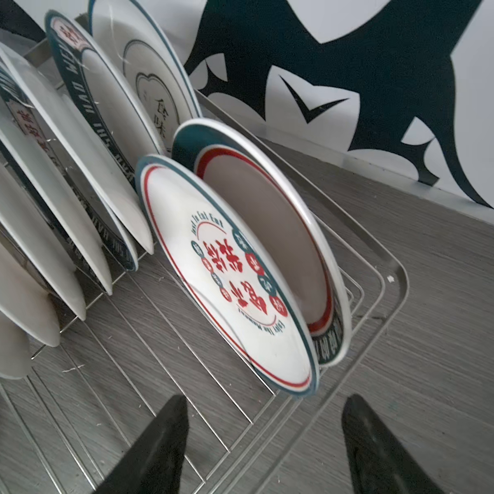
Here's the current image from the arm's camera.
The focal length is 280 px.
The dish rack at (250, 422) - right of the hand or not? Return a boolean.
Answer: False
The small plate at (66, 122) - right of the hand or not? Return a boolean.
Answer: False
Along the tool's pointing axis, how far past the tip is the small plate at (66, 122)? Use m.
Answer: 0.134
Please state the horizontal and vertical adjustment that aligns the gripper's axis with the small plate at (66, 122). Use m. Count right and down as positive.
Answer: (-0.127, -0.076)
